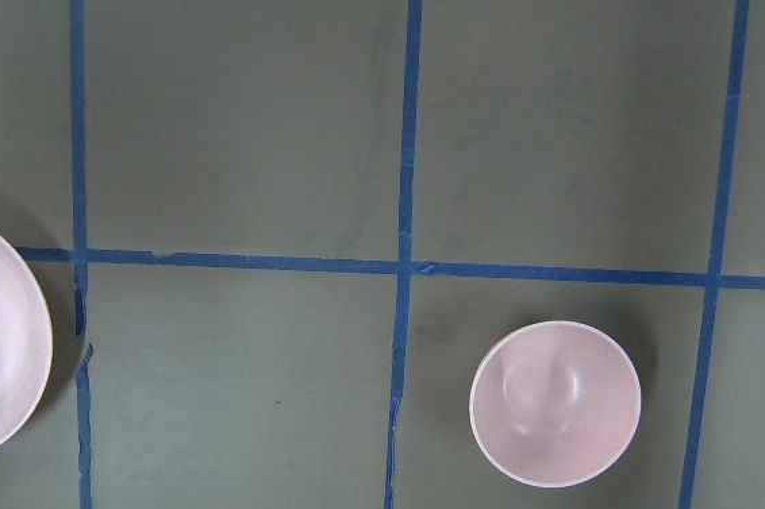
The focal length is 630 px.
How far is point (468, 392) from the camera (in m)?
0.50
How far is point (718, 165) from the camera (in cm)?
46.8
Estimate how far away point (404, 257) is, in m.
0.48
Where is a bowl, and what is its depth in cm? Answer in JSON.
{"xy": [557, 397], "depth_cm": 49.6}
